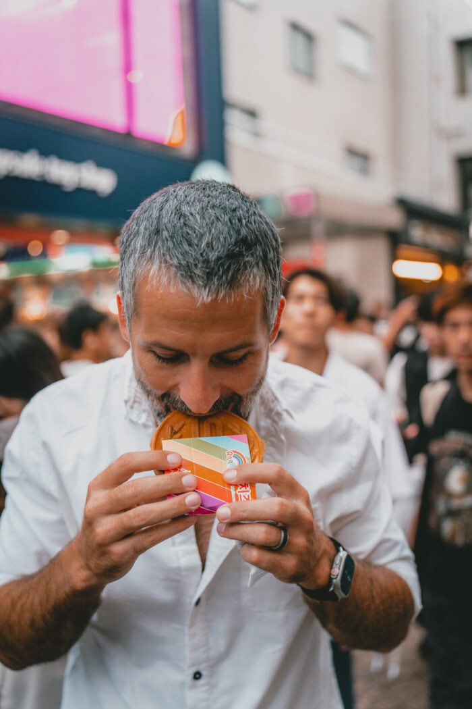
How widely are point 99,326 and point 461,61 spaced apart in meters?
19.5

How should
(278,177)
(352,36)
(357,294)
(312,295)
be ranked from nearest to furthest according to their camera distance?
(312,295), (357,294), (278,177), (352,36)

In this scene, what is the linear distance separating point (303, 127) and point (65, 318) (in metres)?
12.7

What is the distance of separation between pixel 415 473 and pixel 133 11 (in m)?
7.54

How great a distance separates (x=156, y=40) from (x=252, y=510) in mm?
9246

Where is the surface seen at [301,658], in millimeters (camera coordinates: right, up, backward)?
(175, -815, -1548)

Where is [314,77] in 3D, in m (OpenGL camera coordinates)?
(2.20, 7.75, -16.16)

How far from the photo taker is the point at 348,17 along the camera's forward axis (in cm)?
1739

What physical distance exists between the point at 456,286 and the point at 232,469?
2.63 meters

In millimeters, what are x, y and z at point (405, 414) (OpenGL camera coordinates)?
(1570, -559, -5340)

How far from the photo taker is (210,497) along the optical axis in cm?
121

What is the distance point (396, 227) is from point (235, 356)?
50.9ft

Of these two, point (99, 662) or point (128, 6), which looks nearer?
point (99, 662)

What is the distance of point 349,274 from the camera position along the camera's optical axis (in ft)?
52.2

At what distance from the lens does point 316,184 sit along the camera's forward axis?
1520cm

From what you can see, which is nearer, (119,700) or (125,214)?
(119,700)

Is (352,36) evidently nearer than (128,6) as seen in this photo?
No

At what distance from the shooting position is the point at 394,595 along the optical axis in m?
1.52

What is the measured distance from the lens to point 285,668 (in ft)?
4.97

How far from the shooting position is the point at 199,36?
945cm

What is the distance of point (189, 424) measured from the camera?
1.33 meters

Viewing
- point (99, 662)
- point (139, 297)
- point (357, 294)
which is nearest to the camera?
point (139, 297)

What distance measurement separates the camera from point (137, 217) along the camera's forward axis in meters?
1.34
